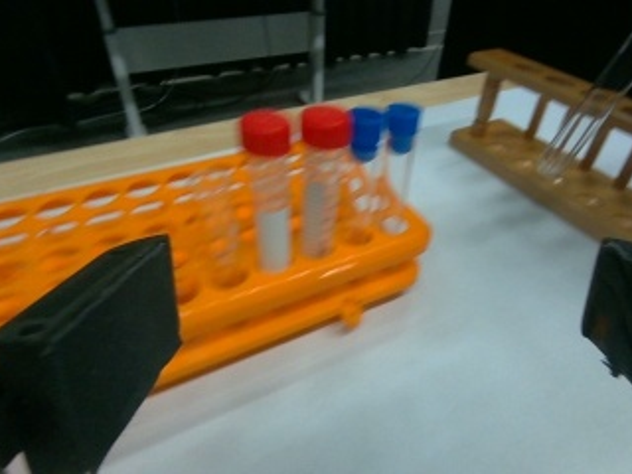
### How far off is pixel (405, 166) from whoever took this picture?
roughly 20.5 centimetres

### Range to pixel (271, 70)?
roughly 221.5 centimetres

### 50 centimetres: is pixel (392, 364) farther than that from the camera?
no

